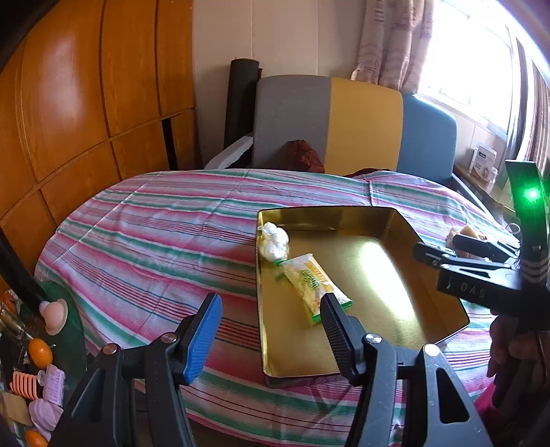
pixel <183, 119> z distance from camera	1.069 meters
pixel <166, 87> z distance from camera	0.846 meters
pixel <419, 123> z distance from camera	0.750 meters
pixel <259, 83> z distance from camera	0.874 meters
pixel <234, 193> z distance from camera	0.512 meters
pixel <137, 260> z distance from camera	0.340 meters
